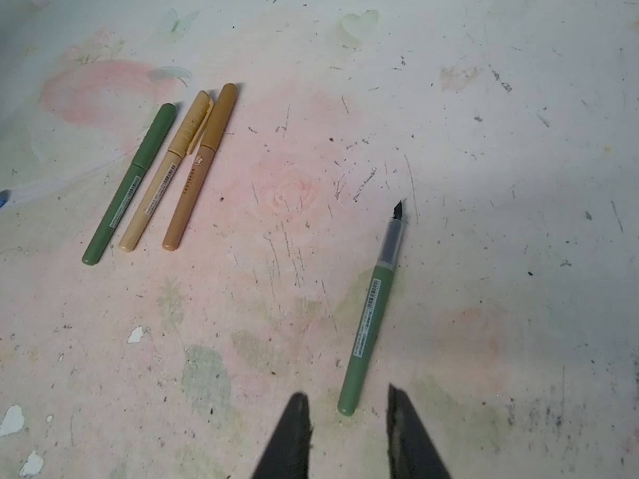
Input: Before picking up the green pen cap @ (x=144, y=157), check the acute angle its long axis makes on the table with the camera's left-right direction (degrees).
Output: 69°.
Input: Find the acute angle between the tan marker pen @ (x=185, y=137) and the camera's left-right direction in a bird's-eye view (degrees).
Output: 67°.
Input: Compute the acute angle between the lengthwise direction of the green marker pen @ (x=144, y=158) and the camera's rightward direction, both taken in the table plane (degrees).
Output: 69°.
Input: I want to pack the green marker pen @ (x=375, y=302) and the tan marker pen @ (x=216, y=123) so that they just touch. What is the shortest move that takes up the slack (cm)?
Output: 14.8 centimeters.
